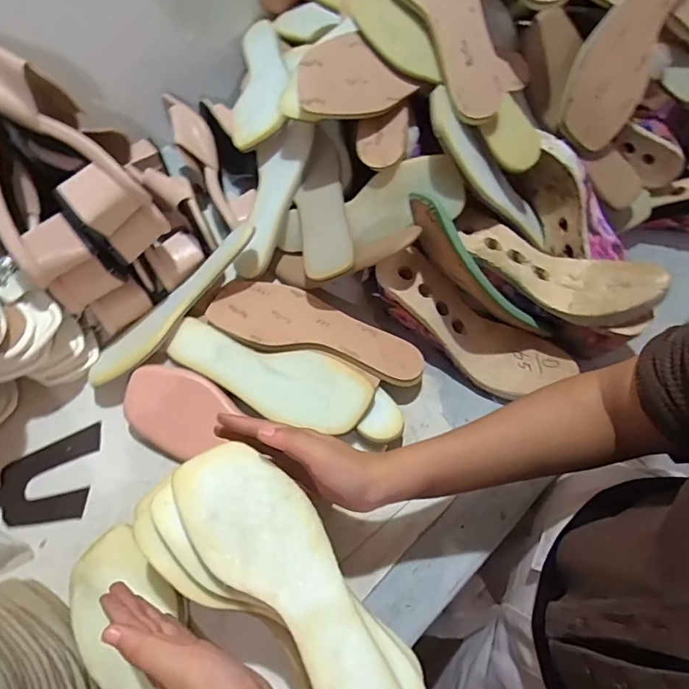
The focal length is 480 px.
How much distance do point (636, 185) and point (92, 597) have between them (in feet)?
2.431

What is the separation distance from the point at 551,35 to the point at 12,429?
2.404 feet

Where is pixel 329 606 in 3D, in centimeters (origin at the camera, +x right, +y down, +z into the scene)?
(-1.0, 18.4, 34.6)

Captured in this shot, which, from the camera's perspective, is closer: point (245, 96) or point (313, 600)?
point (313, 600)

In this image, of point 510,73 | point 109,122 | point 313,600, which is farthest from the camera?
point 109,122

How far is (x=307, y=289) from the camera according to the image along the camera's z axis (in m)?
0.579

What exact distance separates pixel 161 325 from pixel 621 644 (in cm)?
48.6

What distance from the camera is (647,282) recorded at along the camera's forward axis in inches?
18.47

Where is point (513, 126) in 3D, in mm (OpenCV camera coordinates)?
(176, -228, 490)

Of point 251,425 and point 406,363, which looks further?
point 406,363

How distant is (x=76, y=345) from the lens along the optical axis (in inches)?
20.54

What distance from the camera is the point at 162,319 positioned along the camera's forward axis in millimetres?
544

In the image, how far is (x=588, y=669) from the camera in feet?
0.977

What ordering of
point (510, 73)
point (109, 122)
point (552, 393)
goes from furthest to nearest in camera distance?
point (109, 122) → point (510, 73) → point (552, 393)

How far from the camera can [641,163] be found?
57.6 centimetres

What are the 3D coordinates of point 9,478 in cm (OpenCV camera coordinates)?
(-35.1, 14.0, 51.3)

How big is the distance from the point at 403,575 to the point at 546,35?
0.592 m

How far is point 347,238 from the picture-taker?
0.527m

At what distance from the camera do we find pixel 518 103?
0.501 metres

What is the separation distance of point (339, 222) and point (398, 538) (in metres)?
0.339

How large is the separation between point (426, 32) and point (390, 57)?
0.135 feet

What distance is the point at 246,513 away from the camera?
1.222ft

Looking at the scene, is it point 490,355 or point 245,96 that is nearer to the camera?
point 490,355
